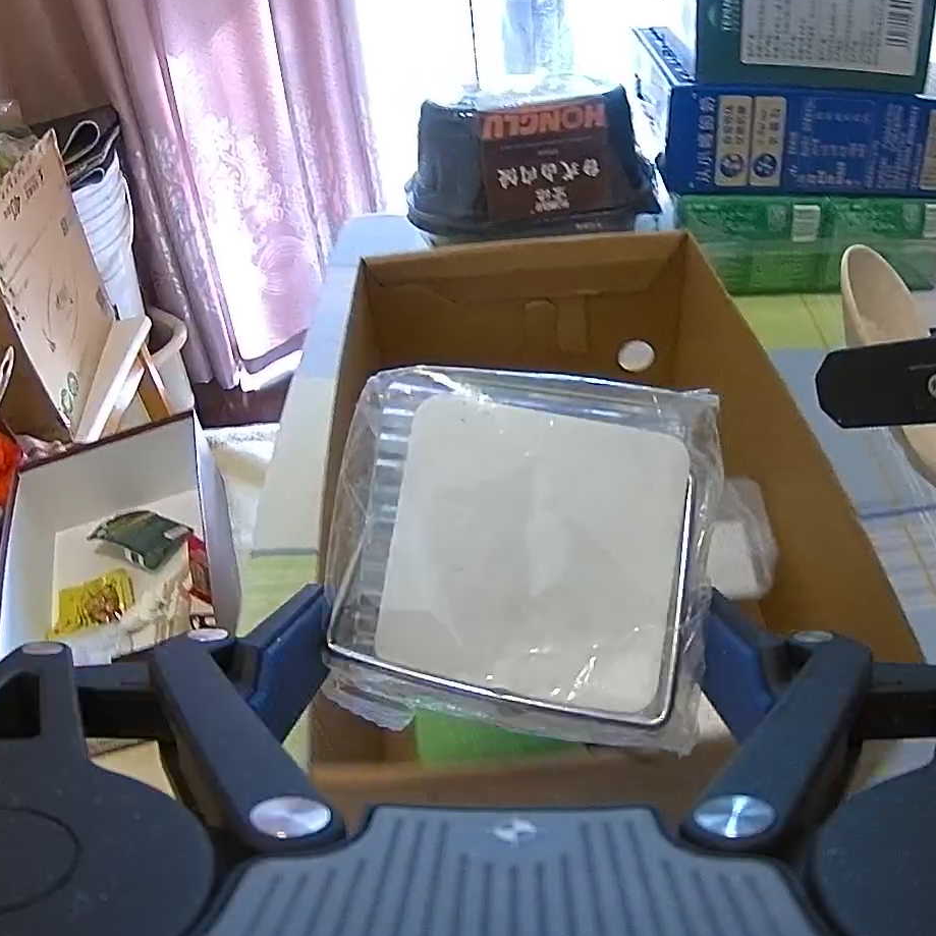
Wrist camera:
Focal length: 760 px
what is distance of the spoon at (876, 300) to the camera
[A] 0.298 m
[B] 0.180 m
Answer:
B
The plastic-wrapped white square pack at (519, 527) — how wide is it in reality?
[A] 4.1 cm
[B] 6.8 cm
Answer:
B
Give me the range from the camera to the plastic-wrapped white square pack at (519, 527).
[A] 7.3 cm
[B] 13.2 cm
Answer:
B
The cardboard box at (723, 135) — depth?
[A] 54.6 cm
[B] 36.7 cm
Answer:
A
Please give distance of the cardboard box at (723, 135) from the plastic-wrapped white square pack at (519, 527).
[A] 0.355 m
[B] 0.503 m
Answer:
B
